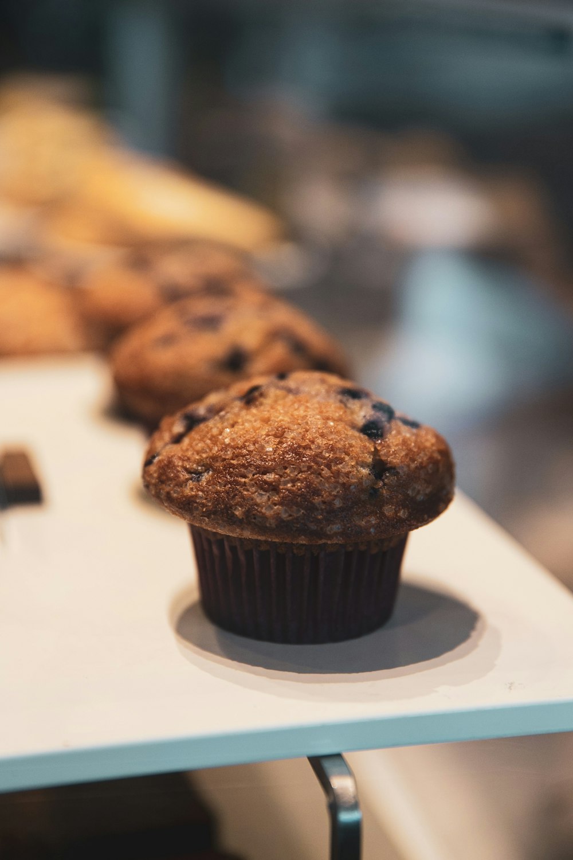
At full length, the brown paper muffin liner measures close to 2.3 inches.
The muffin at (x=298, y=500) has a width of 3.2 inches.
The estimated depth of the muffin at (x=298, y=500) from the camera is 16.4 inches.
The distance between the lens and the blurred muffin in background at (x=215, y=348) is 21.4 inches.
